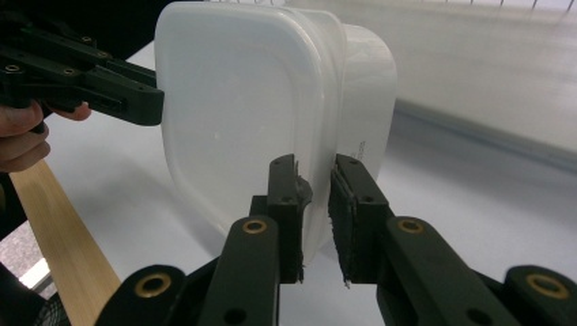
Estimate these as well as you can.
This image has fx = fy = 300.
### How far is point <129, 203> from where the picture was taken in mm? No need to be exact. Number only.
282

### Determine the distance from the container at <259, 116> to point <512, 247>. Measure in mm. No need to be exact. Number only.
166

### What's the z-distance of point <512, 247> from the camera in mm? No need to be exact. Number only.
173

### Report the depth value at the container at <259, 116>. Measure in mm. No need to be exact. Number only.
136

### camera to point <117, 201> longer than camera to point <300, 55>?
yes

